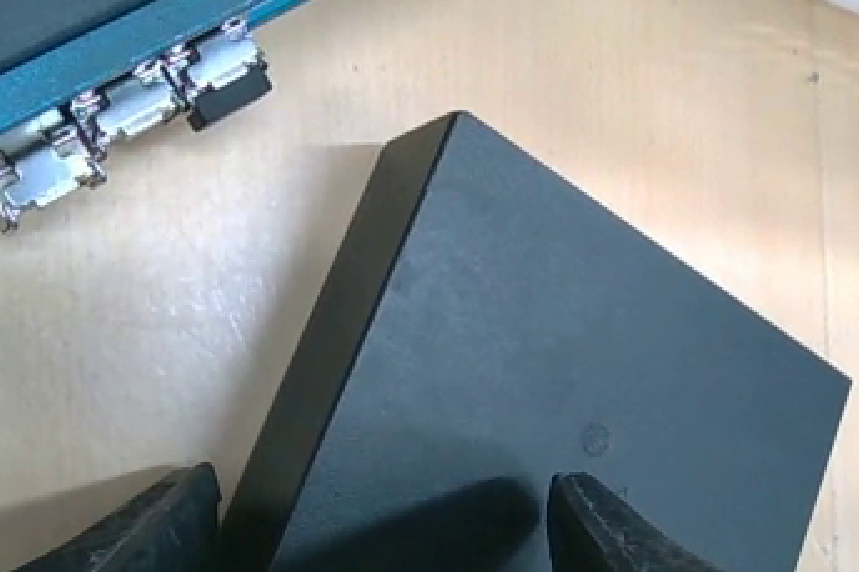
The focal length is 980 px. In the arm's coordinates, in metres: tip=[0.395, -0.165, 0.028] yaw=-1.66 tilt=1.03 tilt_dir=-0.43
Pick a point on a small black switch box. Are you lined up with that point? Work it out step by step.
Small black switch box: at (555, 408)
Going straight down, the gripper lands at: (385, 490)
Offset right in the picture ≈ 0.025 m
Offset up in the picture ≈ 0.012 m
Picture right, in the arm's axes = (cos(yaw), sin(yaw)) = (cos(-1.66), sin(-1.66)) = (-0.089, -0.996)
Picture up, in the arm's axes = (-sin(yaw), cos(yaw)) = (0.996, -0.089)
Move = offset right · picture right + offset up · picture up = 0.025 · (-0.089, -0.996) + 0.012 · (0.996, -0.089) = (0.010, -0.026) m
New position = tip + move = (0.395, -0.165) + (0.010, -0.026) = (0.405, -0.191) m
Distance to move = √(0.010² + (-0.026)²) = 0.028 m
Lined up (within 0.02 m)? 0.028 ≥ 0.02, so no
